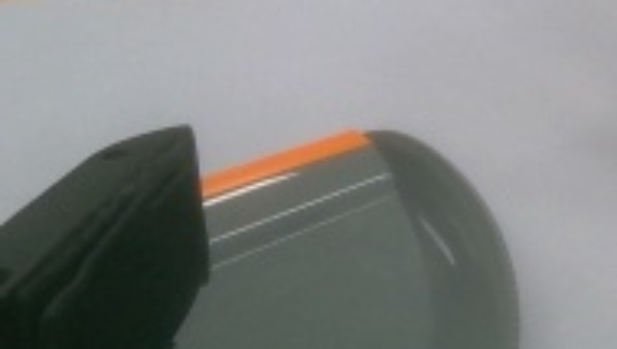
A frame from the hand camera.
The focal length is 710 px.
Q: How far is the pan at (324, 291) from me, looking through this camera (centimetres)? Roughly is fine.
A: 23cm
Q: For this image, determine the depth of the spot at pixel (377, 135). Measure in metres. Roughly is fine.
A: 0.27m
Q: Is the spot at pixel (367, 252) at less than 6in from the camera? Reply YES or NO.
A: NO
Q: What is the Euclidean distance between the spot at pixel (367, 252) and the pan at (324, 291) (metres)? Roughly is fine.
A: 0.02m
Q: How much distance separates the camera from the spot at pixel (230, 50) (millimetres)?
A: 332mm
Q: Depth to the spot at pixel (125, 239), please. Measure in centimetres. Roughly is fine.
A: 7cm
